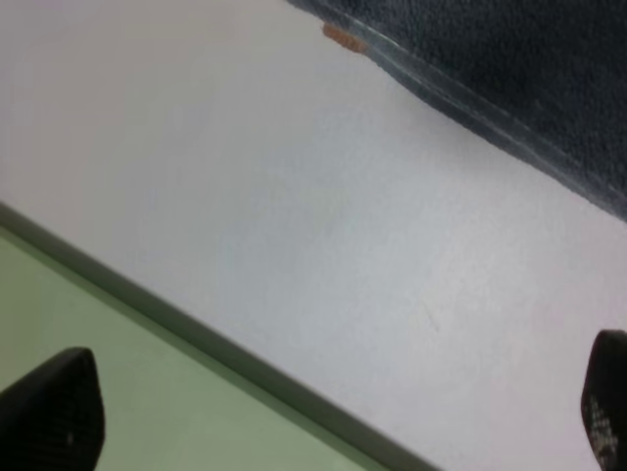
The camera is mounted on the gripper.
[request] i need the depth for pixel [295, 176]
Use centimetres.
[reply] 22.0 cm
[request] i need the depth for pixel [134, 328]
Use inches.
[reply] 10.2 in
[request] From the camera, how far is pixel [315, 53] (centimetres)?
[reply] 20.8 cm
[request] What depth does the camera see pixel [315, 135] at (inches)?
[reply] 8.4 in
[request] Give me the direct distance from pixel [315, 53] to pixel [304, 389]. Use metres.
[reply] 0.126 m
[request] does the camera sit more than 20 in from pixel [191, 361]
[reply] No
